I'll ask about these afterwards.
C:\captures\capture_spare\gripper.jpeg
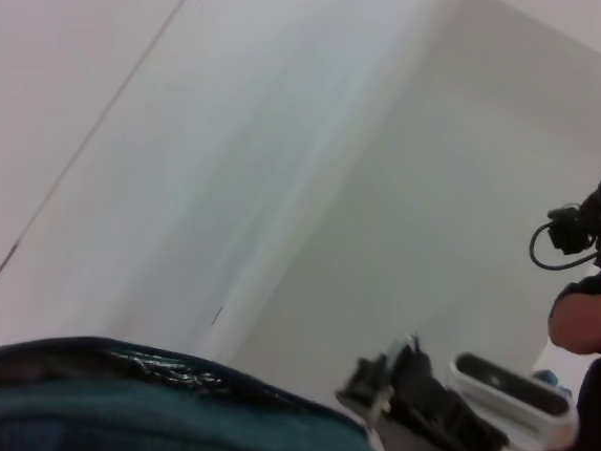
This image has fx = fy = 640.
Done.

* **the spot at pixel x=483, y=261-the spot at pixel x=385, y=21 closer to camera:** spot at pixel x=385, y=21
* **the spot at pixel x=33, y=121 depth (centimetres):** 52.4
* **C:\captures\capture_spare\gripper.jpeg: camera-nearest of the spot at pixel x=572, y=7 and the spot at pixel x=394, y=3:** spot at pixel x=394, y=3
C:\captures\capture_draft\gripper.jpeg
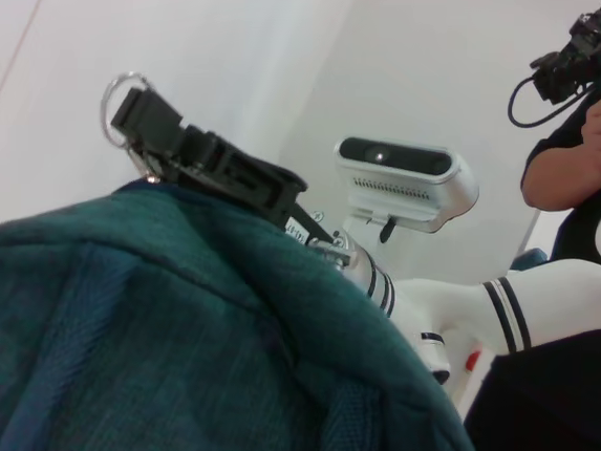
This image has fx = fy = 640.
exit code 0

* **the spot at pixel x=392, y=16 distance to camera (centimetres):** 148.7
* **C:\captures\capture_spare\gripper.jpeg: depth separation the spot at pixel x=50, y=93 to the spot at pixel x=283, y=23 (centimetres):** 27.0
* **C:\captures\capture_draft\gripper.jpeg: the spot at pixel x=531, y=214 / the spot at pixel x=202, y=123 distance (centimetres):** 86.9
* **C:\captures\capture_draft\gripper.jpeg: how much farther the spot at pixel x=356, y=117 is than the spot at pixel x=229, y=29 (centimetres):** 54.8
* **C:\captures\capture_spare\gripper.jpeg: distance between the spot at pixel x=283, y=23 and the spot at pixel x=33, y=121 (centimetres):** 36.8
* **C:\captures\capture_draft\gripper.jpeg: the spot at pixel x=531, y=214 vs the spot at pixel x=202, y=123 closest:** spot at pixel x=202, y=123
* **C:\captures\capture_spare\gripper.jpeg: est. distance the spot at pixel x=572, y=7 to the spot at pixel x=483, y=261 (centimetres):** 60.4
